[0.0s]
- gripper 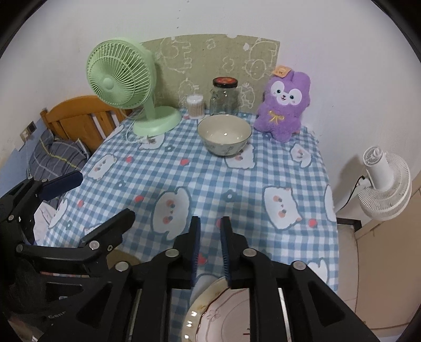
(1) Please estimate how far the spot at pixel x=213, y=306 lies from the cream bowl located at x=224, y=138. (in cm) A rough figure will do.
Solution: about 36 cm
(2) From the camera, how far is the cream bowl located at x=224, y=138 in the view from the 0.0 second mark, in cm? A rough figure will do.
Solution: about 40 cm
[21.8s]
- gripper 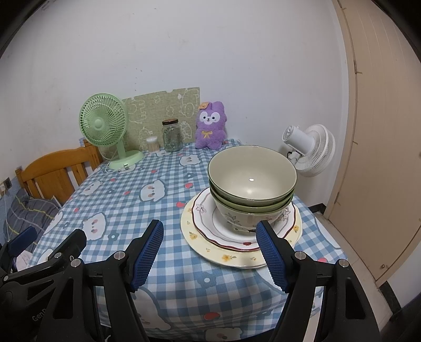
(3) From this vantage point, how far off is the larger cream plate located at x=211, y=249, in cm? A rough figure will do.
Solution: about 21 cm
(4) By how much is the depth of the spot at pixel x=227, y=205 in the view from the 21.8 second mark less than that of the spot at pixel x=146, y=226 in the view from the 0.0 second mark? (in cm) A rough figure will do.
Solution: 9 cm
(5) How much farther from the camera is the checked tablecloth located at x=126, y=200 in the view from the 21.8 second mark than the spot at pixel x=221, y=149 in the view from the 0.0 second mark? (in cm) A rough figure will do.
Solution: 6 cm
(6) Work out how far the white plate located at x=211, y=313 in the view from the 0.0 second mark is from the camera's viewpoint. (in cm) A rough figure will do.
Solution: about 16 cm
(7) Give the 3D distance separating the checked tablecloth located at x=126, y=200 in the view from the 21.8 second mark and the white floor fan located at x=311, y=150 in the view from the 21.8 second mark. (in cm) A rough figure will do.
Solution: about 79 cm
